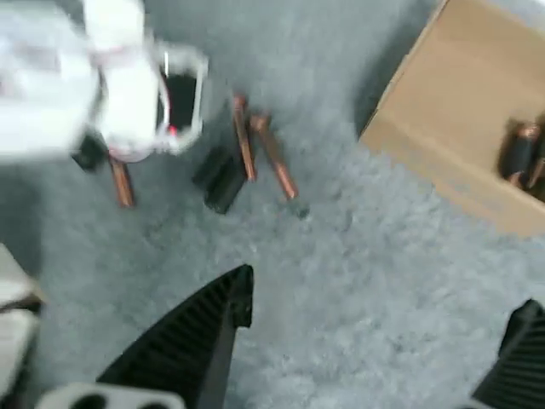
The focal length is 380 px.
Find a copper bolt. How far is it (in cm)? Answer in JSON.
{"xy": [258, 121], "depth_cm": 30.6}
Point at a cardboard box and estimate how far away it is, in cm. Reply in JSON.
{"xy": [470, 78], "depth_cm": 35.0}
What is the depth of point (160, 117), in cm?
18.5
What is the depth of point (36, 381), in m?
0.250
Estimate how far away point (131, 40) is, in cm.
17.2
